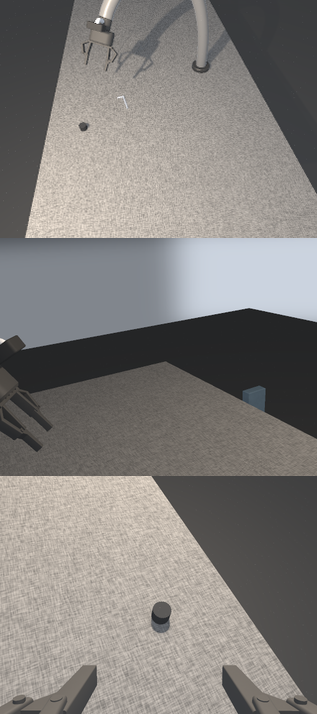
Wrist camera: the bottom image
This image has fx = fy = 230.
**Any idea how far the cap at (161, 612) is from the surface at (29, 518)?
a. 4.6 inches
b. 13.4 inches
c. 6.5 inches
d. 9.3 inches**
b.

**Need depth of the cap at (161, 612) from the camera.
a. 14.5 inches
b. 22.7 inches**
a.

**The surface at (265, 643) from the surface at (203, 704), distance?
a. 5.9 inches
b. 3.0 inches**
a.

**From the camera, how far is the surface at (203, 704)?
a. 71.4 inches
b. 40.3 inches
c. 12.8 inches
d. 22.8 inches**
c.

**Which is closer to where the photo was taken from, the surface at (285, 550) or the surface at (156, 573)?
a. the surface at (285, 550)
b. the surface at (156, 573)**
b.

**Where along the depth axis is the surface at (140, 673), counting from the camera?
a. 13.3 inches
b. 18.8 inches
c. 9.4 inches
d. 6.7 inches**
a.

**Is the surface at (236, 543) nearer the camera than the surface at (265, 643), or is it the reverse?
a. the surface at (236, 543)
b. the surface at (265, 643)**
b.

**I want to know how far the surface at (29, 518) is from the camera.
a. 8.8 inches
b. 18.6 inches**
b.

